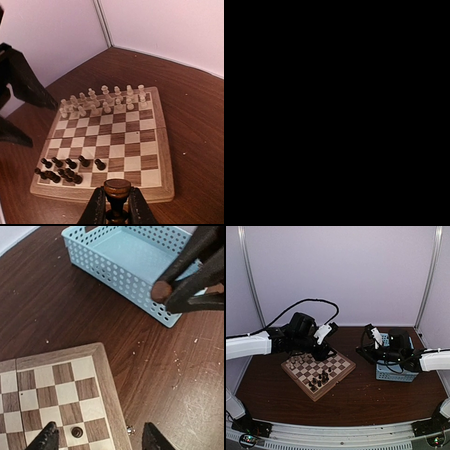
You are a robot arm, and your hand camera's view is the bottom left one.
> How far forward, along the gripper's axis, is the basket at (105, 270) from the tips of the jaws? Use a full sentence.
Moving straight along its axis, the tool tip reaches the level of the basket at (105, 270) after 300 millimetres.
